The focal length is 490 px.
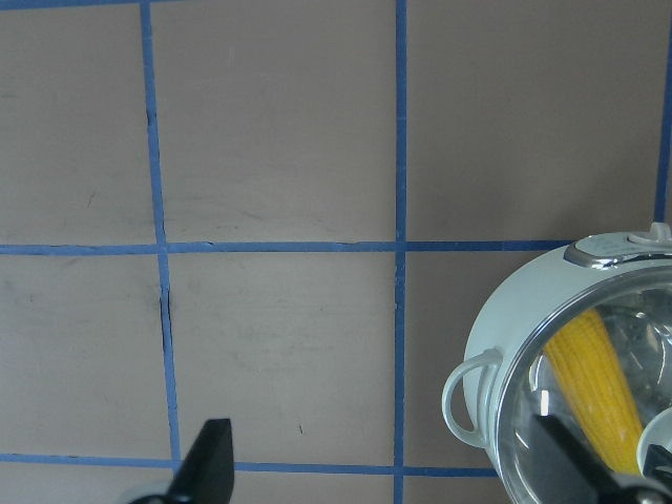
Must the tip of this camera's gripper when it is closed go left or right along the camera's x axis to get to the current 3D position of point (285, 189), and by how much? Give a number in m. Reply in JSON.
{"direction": "left", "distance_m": 0.066}

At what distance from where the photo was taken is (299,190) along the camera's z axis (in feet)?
1.540

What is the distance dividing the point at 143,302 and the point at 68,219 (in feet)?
0.367

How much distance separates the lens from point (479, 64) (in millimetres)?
440

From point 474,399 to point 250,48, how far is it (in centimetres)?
36.6

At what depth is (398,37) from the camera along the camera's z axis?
0.441m

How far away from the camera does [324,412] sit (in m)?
0.503

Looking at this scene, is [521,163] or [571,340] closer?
[571,340]

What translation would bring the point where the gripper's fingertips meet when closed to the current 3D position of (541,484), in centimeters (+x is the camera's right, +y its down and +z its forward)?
(4.5, 0.8, -2.3)

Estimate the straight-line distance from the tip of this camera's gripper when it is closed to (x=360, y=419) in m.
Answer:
0.360

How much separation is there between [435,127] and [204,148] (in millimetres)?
221

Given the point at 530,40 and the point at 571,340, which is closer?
the point at 571,340

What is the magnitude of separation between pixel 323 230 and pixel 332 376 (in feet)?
0.493

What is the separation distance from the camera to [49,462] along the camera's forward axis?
0.537 m

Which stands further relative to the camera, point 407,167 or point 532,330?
point 407,167

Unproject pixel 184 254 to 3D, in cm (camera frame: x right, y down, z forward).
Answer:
(-15.7, 0.4, 48.8)

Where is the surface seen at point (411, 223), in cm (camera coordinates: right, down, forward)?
(6.8, -2.7, 46.7)

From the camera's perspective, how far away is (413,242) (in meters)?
0.469

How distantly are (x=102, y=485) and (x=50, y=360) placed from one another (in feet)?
0.497

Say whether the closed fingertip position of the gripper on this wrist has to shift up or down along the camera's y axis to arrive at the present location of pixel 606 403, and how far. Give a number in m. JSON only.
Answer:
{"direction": "down", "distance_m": 0.063}

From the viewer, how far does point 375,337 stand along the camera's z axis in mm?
487

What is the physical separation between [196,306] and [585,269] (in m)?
0.358

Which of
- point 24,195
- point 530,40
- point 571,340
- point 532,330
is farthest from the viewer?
point 24,195

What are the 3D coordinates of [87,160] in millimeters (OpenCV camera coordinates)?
(-250, -90, 480)

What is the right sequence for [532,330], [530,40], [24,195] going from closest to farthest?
1. [532,330]
2. [530,40]
3. [24,195]

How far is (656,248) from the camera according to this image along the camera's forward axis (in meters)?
0.353

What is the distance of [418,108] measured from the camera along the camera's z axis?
1.475ft
